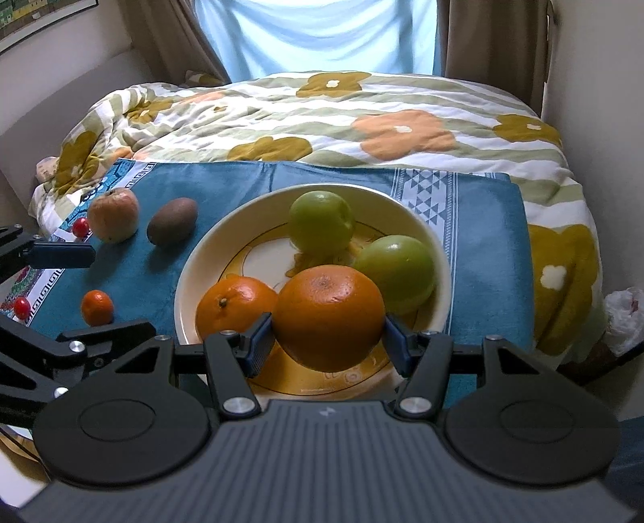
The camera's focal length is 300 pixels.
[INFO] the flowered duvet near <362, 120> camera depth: 80 cm
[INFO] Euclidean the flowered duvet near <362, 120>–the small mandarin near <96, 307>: 79 cm
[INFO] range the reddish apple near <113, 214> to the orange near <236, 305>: 23 cm
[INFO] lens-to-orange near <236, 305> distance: 17 cm
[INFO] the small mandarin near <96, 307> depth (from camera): 21 cm
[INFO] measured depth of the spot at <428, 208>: 28 cm
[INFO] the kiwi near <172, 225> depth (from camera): 27 cm
